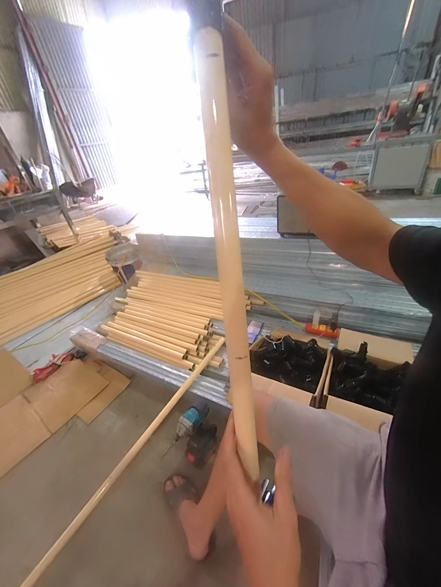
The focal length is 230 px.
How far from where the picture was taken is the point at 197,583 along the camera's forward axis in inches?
25.24

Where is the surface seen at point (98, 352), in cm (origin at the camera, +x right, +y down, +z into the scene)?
(-64.7, 31.8, 126.7)

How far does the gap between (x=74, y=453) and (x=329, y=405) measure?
1.05 metres

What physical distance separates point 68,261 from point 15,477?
5.954 ft

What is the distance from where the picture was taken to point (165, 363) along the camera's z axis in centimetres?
112.0

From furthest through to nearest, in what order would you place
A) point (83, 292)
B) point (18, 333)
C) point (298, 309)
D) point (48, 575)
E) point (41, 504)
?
point (83, 292) → point (18, 333) → point (298, 309) → point (41, 504) → point (48, 575)

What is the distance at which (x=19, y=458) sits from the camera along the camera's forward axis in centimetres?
102.9

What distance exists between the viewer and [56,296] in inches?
82.29

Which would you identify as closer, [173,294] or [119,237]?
[173,294]

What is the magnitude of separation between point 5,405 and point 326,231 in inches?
67.41

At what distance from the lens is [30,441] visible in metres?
1.07

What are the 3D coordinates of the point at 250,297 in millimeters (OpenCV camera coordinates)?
(181, 29, 1375)

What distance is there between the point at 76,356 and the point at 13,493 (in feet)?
2.13

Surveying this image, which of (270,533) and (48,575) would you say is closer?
(270,533)

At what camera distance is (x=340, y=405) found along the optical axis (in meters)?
0.70

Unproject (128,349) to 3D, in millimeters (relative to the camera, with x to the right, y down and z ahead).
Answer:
(-478, 298, 1240)

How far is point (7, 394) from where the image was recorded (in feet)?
4.36

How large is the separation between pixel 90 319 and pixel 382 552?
6.567ft

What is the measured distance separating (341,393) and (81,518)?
3.168 feet

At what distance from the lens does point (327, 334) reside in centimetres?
118.7

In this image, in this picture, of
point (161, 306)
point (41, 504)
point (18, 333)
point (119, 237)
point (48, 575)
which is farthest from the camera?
point (119, 237)

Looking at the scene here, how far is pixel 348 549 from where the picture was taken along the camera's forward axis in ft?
1.19
